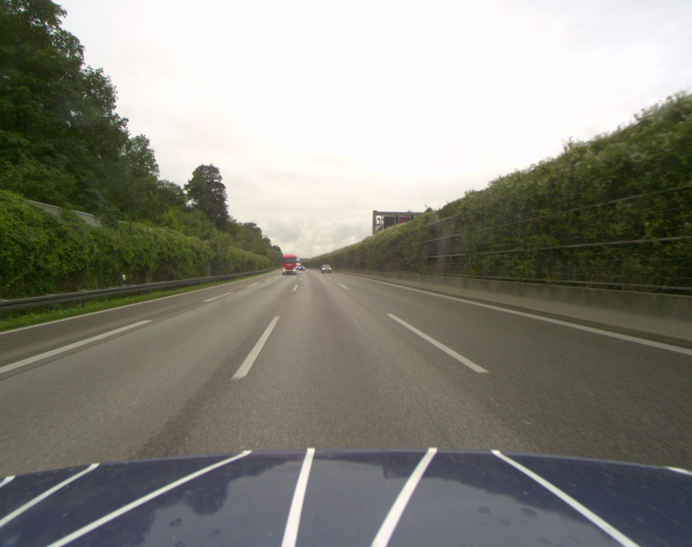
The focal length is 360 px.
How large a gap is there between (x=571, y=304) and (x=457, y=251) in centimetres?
961

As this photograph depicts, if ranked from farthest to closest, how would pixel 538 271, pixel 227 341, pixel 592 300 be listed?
pixel 538 271, pixel 592 300, pixel 227 341

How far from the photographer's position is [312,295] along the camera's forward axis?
19.0 metres

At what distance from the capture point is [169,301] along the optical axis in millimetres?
17844

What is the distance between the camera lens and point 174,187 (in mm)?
61840

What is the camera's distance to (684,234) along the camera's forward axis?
7.68 metres

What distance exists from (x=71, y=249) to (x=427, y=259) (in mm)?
18946

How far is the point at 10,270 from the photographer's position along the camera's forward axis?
37.6ft

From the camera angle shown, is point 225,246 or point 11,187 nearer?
point 11,187

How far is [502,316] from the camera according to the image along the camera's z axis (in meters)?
11.2

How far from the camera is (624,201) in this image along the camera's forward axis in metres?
9.33

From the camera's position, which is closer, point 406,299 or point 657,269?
point 657,269

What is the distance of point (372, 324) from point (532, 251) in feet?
20.5

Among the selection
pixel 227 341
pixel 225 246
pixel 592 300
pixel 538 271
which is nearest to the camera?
pixel 227 341

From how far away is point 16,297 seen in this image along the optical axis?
40.1 feet

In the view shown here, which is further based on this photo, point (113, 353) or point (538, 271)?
point (538, 271)

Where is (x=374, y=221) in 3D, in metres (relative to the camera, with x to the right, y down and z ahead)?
(3.32, -6.66, 46.15)

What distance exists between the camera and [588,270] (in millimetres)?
10149

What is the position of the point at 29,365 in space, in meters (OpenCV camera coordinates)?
(-5.82, 1.69, 6.07)

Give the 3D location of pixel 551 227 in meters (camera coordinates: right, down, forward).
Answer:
(6.16, -1.40, 11.61)

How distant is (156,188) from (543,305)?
219 ft

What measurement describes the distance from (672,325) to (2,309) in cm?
1601

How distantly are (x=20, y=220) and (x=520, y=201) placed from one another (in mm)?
17503
